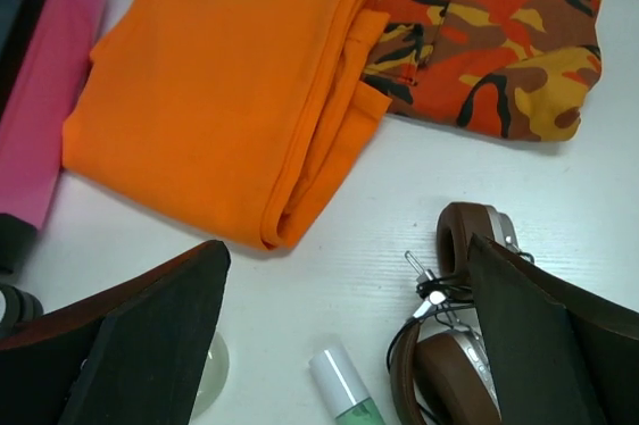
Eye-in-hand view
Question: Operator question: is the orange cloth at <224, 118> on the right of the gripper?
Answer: No

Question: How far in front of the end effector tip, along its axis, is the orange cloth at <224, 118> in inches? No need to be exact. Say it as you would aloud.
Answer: Ten inches

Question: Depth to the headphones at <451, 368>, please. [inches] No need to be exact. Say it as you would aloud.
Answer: Eleven inches

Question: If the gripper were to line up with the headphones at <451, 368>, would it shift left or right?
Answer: Right

